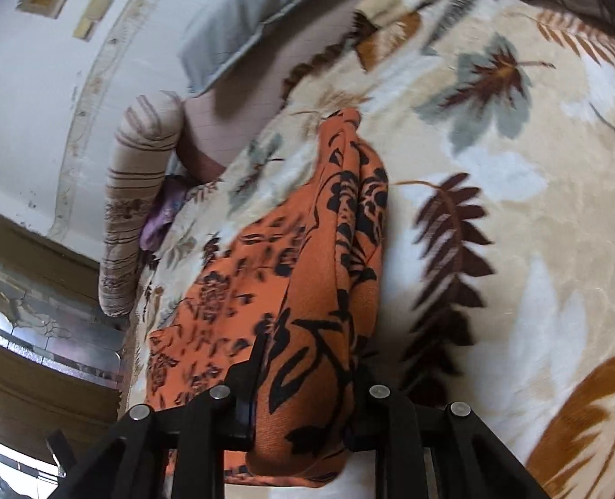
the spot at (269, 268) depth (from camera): 9.5 inches
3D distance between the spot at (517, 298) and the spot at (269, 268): 7.7 inches
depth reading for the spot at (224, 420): 2.6 inches
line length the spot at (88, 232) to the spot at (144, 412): 56.4 inches
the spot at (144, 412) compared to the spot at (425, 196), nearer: the spot at (144, 412)
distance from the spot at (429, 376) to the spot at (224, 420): 4.6 inches
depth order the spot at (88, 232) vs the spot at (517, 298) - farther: the spot at (88, 232)
